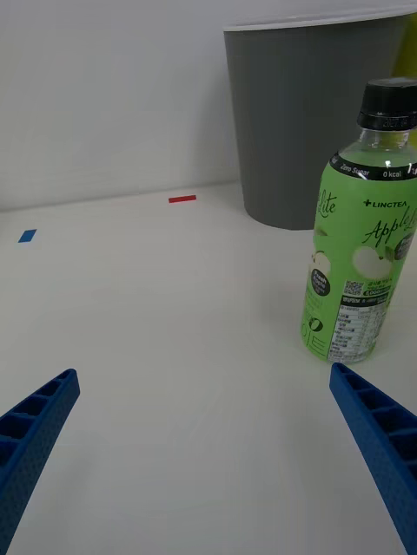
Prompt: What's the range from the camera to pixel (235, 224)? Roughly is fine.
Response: 48cm

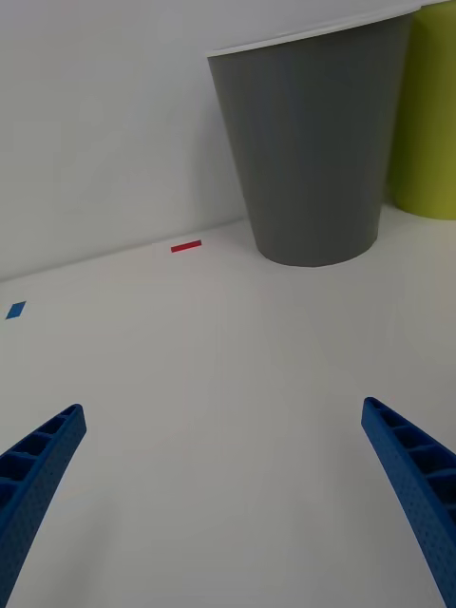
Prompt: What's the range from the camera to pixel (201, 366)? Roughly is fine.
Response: 34cm

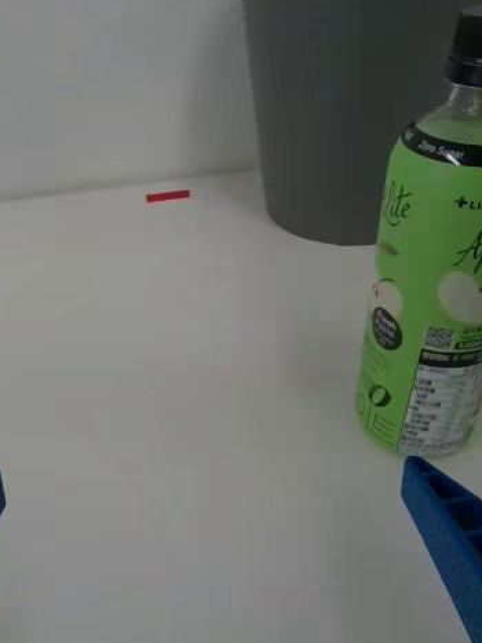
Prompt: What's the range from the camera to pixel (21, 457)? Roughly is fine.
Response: 30cm

